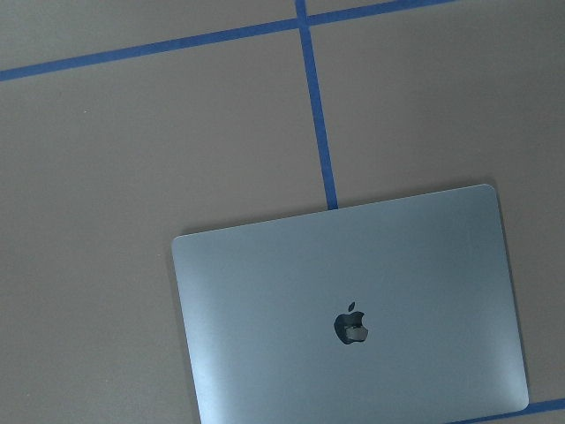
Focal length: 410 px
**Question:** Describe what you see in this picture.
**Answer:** A closed silvery laptop with a dark apple logo lies on a grey surface marked with blue lines.

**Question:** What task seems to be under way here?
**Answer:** No clear task; nothing is being handled

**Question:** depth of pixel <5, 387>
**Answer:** 405 mm

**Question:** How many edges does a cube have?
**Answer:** Twelve

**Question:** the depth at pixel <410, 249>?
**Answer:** 386 mm

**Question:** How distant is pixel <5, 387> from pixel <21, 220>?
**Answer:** 167 mm

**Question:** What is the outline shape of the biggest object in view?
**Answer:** A rectangle with rounded corners

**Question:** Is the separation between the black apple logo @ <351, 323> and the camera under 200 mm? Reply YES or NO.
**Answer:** NO

